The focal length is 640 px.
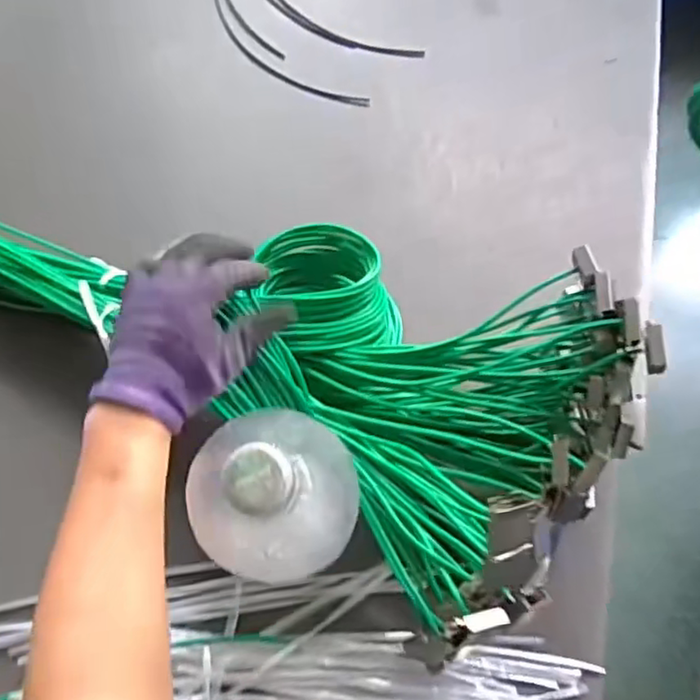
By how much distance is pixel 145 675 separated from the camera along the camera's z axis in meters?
0.33

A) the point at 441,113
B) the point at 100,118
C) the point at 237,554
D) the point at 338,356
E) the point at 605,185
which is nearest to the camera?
the point at 237,554

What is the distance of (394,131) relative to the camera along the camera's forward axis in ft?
2.66

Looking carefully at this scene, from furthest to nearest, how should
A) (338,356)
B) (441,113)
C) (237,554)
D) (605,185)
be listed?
(441,113) > (605,185) > (338,356) > (237,554)

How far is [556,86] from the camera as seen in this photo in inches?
32.94

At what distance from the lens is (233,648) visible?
0.53m

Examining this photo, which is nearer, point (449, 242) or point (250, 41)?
point (449, 242)

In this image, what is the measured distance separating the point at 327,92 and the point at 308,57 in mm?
62

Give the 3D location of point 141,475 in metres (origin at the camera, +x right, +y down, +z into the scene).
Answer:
(-0.124, 0.075, 0.374)

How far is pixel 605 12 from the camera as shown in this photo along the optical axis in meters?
0.90

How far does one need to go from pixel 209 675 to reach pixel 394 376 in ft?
0.95

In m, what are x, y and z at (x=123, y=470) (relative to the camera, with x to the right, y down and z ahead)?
(-0.133, 0.071, 0.370)

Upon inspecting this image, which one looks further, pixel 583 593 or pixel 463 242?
pixel 463 242

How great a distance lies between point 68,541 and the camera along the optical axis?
35.3 cm

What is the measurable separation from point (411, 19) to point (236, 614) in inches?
30.97

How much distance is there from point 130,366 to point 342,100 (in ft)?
1.81

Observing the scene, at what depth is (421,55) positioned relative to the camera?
2.821ft

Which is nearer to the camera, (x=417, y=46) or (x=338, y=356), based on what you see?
(x=338, y=356)

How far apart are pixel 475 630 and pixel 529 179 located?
552mm

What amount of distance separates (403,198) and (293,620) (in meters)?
0.50

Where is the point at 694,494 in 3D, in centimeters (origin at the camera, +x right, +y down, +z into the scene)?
(76.3, 32.2, 141.6)

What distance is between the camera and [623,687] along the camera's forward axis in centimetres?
122.4

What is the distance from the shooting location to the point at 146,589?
354 mm
